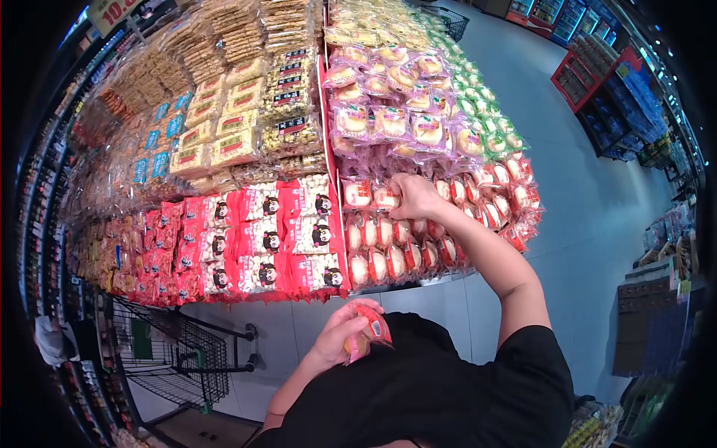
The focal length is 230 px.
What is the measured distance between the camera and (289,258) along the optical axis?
0.427m

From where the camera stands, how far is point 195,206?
0.453m

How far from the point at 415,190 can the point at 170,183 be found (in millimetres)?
529

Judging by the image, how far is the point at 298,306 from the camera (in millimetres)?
1443

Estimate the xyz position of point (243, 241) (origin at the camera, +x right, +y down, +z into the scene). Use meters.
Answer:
(-0.247, 0.039, 0.420)

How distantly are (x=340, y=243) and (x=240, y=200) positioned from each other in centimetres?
24.4

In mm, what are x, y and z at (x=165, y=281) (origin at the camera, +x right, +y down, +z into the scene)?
(-489, 146, 389)

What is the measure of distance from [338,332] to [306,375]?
0.388 ft

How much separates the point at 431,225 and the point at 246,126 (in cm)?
45.6

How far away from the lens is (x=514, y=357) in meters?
0.205

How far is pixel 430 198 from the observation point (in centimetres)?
41.9

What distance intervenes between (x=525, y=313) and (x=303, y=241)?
15.67 inches

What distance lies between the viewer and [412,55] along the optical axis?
0.415 m

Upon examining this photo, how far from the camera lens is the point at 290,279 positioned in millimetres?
426

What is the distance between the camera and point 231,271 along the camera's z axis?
1.302 feet

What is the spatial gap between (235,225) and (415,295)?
140.8 cm

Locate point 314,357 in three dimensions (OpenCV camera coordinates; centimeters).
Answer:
(-8.5, 22.9, 33.1)

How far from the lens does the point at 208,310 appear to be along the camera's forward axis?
1341 millimetres
